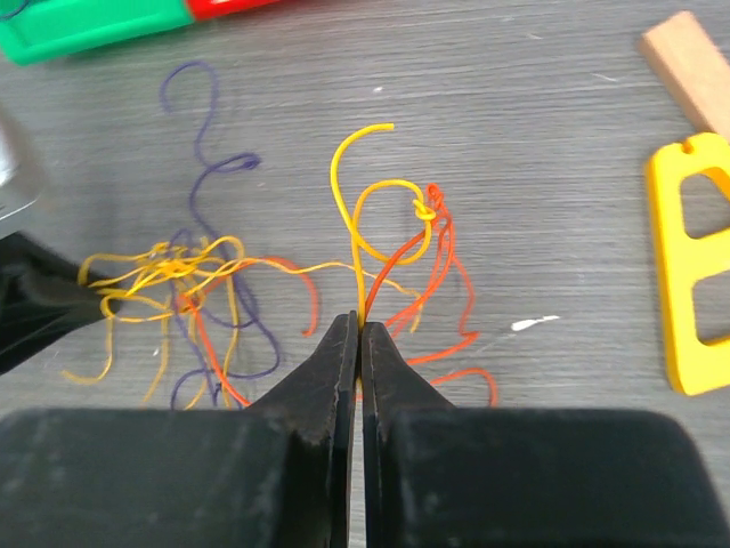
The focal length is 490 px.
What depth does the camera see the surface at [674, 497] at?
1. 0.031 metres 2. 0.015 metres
1
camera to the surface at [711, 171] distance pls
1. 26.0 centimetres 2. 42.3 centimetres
1
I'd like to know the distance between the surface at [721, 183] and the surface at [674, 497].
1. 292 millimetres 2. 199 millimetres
1
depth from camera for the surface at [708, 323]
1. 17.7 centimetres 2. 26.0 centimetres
2
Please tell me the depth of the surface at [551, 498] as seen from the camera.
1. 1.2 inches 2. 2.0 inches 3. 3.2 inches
1
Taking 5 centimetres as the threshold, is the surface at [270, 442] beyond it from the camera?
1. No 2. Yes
1
